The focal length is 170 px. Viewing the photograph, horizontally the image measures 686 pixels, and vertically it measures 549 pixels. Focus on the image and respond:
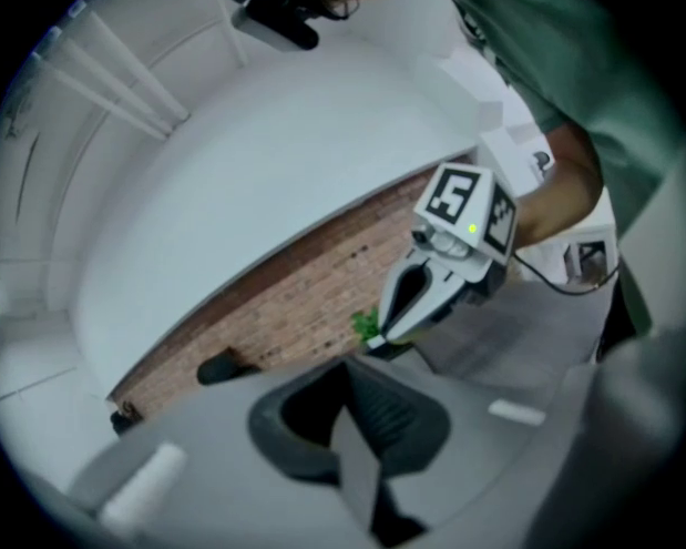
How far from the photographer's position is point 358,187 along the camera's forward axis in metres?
0.74

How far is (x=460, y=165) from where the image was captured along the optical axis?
119 mm

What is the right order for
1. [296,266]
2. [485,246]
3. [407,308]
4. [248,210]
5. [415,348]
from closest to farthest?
[485,246] < [407,308] < [415,348] < [248,210] < [296,266]

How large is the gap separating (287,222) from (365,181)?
41.9cm

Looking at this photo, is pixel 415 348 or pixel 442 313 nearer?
pixel 442 313

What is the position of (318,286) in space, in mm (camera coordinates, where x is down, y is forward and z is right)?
(66, 889, -132)

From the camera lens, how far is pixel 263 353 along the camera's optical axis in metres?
0.89

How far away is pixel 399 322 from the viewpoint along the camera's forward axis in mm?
165

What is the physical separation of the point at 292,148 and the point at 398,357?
106.0cm

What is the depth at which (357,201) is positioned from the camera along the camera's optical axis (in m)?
0.78

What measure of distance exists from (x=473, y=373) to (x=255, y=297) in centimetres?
101.5

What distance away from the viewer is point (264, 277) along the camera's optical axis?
874mm

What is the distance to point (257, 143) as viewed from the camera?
712 millimetres

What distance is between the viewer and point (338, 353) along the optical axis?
2.963 ft

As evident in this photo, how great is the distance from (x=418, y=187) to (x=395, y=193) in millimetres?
162

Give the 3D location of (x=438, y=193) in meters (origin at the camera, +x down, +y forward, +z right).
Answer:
(-0.081, 0.144, 0.095)

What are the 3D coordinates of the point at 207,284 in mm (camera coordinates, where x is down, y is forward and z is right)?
(51, 727, -703)

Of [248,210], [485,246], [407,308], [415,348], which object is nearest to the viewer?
[485,246]

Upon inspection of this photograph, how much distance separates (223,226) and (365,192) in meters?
0.72

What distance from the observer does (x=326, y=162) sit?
730 mm

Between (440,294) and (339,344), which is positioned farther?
(339,344)

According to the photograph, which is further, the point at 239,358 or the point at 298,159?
the point at 239,358

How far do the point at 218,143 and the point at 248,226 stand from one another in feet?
2.03
